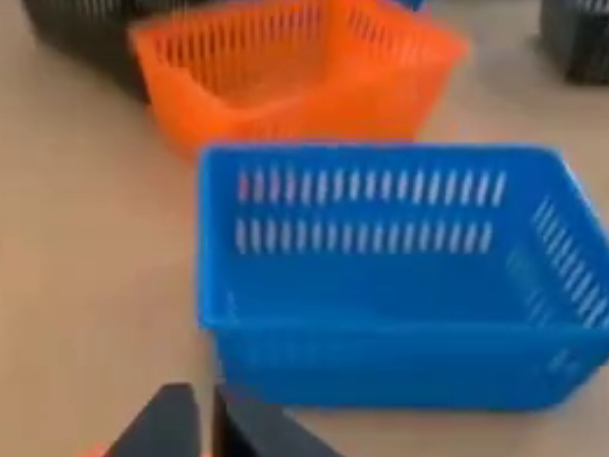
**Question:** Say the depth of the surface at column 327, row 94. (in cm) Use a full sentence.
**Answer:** Along the camera's viewing axis, the surface at column 327, row 94 is 38.8 centimetres out.

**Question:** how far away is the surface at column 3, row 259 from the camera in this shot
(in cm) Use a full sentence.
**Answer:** The range from the camera to the surface at column 3, row 259 is 33.8 centimetres.

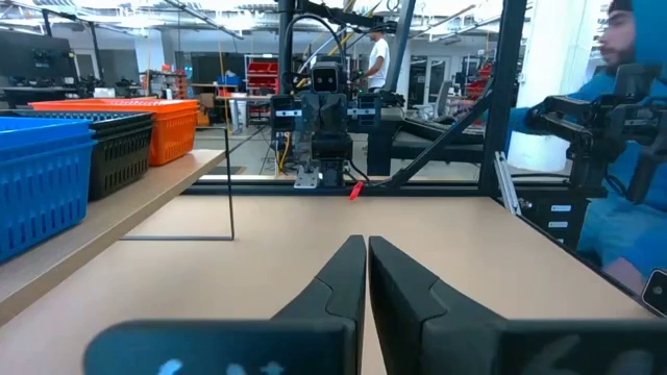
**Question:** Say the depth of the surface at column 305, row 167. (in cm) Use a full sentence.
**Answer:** Along the camera's viewing axis, the surface at column 305, row 167 is 73.7 centimetres out.

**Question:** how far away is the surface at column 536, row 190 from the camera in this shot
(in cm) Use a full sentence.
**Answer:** The range from the camera to the surface at column 536, row 190 is 76.6 centimetres.

